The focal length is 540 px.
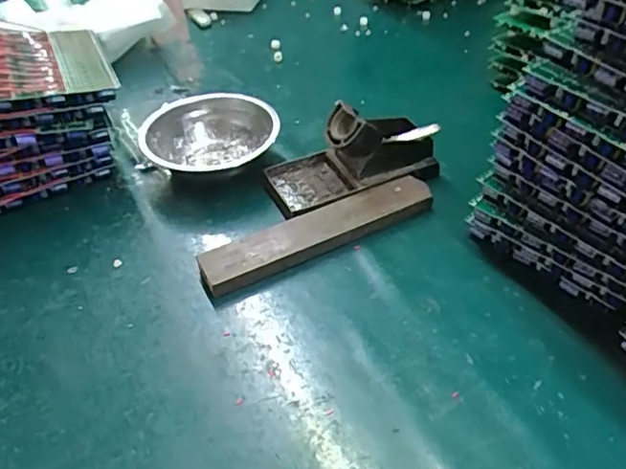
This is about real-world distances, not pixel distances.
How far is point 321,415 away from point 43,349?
0.648 ft

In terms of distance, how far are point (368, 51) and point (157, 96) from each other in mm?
271

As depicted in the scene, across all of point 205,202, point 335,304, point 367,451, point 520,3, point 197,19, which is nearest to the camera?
point 367,451

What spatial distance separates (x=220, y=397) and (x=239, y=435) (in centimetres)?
3.0

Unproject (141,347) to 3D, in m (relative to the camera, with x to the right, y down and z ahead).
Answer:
(-0.118, 0.078, 0.369)

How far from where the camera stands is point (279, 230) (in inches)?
16.95

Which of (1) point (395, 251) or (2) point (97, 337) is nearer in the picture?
(2) point (97, 337)

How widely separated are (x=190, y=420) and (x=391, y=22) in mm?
617

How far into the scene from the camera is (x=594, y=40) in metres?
0.33

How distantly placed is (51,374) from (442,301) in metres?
0.28

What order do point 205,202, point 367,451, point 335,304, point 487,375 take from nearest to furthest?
point 367,451 < point 487,375 < point 335,304 < point 205,202

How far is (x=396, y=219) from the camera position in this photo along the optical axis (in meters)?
0.45

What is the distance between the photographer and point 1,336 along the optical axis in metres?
0.38

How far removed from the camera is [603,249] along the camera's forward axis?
357 millimetres

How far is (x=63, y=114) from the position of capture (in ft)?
1.51

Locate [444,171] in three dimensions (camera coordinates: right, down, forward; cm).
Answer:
(12.3, -5.8, 50.0)

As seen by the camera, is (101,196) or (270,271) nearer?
(270,271)

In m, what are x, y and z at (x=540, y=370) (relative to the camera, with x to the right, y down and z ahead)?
(0.149, 0.089, 0.350)

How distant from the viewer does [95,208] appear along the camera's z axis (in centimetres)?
47.7

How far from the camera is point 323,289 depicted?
40.6 cm

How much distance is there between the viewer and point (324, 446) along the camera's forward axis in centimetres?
31.9

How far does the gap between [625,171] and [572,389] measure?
13.9cm

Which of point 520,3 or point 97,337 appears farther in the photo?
point 520,3
